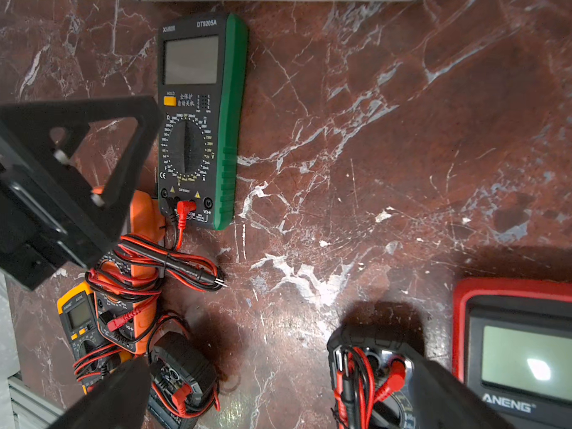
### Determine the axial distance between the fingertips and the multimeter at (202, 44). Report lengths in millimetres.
204mm

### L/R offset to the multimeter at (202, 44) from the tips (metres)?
left 0.065m

